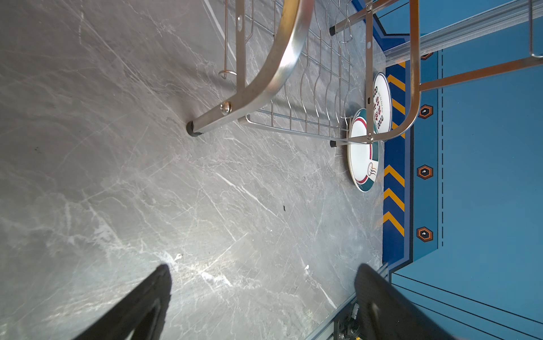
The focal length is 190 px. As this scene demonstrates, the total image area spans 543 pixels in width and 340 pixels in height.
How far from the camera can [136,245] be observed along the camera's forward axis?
6.82 inches

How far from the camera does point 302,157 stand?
34.5 centimetres

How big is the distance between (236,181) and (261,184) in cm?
4.4

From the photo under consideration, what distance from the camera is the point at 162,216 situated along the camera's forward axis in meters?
0.19

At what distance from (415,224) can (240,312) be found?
2.266ft

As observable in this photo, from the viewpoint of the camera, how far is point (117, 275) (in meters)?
0.16

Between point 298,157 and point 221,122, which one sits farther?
point 298,157

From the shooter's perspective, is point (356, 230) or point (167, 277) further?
point (356, 230)

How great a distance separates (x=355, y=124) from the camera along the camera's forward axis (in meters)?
0.48

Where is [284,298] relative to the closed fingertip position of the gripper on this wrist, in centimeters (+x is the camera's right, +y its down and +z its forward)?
(3.3, 15.2, 21.9)

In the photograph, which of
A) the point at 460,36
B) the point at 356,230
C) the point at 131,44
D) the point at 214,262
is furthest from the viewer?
the point at 460,36

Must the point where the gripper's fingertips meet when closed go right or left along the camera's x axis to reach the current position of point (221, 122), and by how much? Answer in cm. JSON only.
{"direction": "left", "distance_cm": 3.7}

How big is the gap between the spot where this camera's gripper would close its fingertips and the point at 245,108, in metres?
0.10

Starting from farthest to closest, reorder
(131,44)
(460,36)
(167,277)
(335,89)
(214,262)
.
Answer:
(460,36) > (335,89) > (214,262) > (131,44) > (167,277)

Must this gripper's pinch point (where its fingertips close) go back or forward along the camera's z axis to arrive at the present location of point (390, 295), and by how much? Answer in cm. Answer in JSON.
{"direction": "back", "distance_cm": 2.0}

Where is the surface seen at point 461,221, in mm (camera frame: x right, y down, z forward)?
(606, 157, 585)

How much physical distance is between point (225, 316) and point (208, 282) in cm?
5.4

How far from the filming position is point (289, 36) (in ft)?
0.32

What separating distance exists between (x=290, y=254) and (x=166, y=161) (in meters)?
0.24

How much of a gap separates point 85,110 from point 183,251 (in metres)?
0.15

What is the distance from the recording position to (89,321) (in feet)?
0.50

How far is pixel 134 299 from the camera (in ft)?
0.23

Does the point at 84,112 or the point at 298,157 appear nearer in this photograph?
the point at 84,112

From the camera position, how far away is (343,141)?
0.37 meters

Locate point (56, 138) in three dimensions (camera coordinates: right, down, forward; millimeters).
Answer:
(-153, -19, 139)

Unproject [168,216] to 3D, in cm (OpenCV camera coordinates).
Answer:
(-9.6, 4.7, 19.2)

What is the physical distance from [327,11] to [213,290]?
20.44 inches
